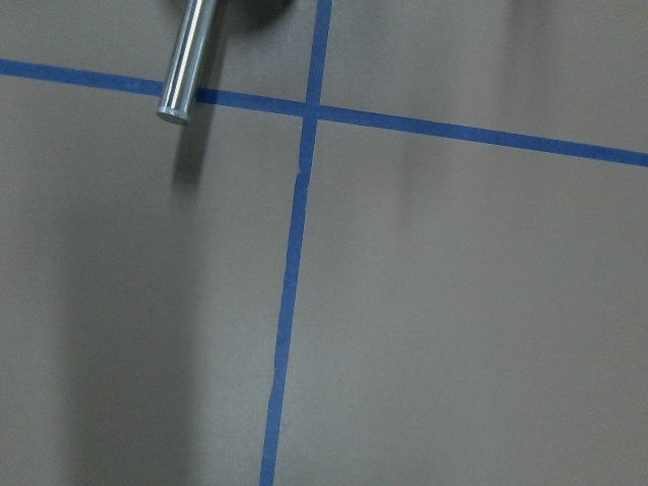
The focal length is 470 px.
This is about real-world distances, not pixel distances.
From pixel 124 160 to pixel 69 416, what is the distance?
0.588 feet

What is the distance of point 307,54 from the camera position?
0.322 meters

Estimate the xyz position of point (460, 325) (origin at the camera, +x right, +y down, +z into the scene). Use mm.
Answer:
(100, 62, 346)

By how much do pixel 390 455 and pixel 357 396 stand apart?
5.2cm

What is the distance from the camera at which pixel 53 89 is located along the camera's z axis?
30.6 cm

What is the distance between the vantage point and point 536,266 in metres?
0.349

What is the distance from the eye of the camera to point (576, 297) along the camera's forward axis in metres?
0.354

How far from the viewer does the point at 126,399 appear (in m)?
0.323

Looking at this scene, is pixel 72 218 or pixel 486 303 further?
pixel 486 303

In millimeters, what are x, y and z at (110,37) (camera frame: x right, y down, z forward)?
(-141, -134, 307)

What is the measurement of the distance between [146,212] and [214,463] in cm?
18.3

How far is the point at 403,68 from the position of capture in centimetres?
32.9

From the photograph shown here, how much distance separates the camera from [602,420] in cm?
36.3

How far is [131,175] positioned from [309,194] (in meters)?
0.121

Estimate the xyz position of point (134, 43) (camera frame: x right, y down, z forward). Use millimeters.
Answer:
(-126, -131, 309)

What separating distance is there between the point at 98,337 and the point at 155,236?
0.260 feet

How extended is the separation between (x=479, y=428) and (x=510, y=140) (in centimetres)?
21.6

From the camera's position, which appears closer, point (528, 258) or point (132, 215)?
point (132, 215)

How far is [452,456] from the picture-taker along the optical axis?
351 millimetres

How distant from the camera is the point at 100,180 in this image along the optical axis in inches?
12.31
